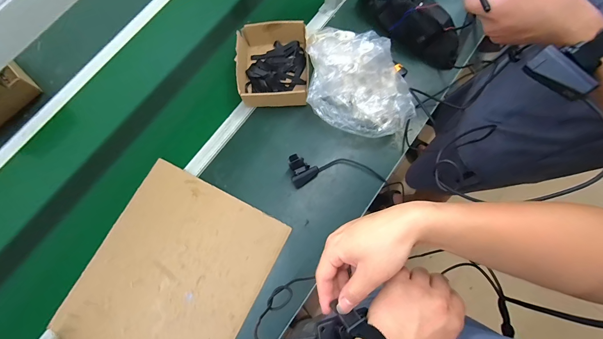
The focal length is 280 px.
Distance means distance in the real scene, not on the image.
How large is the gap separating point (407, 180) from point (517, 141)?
46.2cm

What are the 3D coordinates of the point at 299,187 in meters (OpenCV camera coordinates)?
(-0.006, 0.047, 0.708)

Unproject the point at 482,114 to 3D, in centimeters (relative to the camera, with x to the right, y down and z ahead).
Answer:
(38.6, -11.8, 58.9)

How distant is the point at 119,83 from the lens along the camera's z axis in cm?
114.6

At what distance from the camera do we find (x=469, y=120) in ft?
2.04

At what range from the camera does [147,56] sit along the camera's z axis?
1162mm

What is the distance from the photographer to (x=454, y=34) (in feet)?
2.39

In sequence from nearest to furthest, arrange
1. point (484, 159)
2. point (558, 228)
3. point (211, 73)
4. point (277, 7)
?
1. point (558, 228)
2. point (484, 159)
3. point (211, 73)
4. point (277, 7)

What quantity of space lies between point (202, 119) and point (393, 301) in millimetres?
725

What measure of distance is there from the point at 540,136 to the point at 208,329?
779 millimetres

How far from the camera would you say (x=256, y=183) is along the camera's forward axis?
708mm

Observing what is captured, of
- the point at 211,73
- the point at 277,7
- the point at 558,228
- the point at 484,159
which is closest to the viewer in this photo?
the point at 558,228

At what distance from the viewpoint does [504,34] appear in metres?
0.37

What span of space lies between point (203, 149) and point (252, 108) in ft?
0.56

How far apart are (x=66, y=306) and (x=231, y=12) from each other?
1.11 meters

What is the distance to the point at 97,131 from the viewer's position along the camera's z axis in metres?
1.15

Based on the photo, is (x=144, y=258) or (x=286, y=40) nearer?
(x=144, y=258)

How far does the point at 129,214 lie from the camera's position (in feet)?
2.28

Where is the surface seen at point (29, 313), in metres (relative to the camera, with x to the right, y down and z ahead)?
(-1.112, 0.589, 1.130)

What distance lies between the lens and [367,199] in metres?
0.71

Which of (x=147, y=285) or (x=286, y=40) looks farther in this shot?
(x=286, y=40)

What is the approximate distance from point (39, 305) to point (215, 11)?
1430 millimetres
